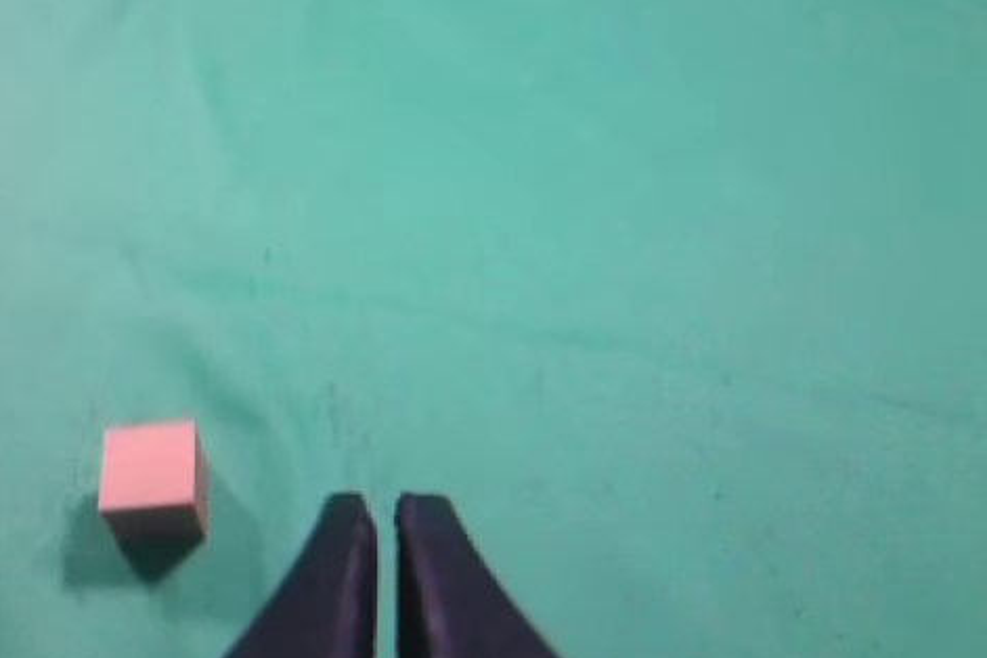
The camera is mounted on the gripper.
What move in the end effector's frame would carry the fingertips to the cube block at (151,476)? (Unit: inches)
The TCP reaches the cube block at (151,476) after a tool-frame translation of 2.6 inches to the left, 4.4 inches down and 6.4 inches forward.
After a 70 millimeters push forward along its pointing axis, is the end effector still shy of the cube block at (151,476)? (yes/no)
Yes
